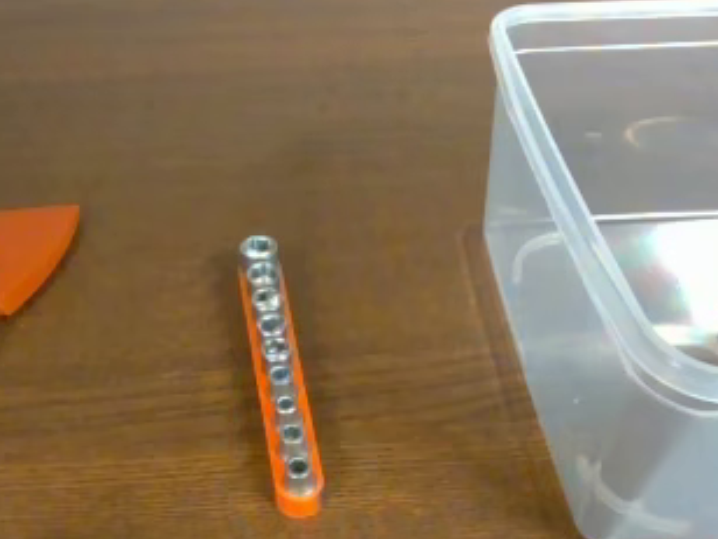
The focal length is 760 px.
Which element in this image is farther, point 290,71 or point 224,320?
point 290,71

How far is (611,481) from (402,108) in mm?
268

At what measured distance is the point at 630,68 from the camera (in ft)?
1.046

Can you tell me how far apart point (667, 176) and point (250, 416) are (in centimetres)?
21.8

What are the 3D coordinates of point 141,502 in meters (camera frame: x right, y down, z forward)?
(-0.074, 0.079, 0.246)

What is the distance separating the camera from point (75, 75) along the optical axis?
45.9cm

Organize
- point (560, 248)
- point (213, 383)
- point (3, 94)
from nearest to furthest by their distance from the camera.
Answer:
1. point (560, 248)
2. point (213, 383)
3. point (3, 94)

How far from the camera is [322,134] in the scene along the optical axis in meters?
0.416

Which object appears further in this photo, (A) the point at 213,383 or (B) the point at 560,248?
(A) the point at 213,383

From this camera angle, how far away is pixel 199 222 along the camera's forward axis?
0.357 m

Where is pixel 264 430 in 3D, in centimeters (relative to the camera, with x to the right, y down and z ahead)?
(-3.5, 5.9, 27.1)

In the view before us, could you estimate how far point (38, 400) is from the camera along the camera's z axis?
0.276 m

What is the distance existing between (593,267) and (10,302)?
0.228 meters

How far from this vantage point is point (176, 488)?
0.251 m

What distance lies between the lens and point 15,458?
0.842ft

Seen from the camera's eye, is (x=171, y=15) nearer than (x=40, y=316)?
No

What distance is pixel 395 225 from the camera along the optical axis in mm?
359

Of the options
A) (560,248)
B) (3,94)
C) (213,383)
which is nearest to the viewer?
(560,248)

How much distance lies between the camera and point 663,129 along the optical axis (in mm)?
339

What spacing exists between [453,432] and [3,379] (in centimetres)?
17.3

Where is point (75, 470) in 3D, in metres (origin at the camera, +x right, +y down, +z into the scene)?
(-0.099, 0.070, 0.255)

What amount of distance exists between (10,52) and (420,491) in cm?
39.6

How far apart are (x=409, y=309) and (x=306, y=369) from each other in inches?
2.11
